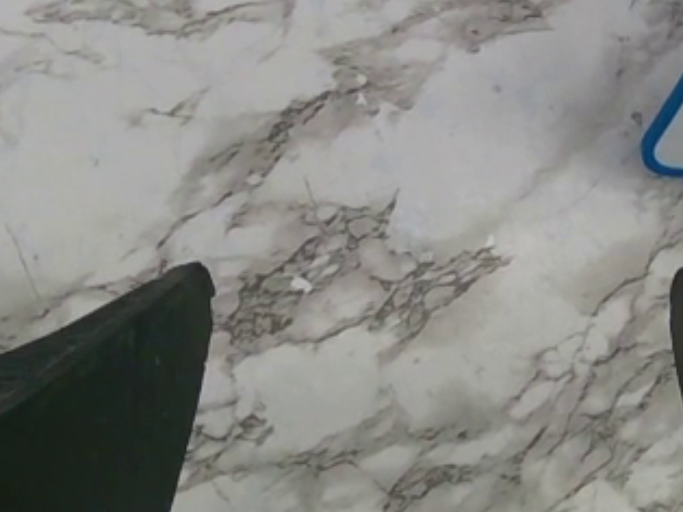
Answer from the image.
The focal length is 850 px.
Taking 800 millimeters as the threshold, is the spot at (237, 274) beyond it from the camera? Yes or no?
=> no
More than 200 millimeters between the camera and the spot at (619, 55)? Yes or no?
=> yes
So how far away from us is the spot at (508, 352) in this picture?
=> about 364 millimeters
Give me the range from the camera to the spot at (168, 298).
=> about 136 millimeters
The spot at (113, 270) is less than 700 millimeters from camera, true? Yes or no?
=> yes
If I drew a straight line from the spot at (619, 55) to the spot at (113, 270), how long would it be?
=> about 256 millimeters
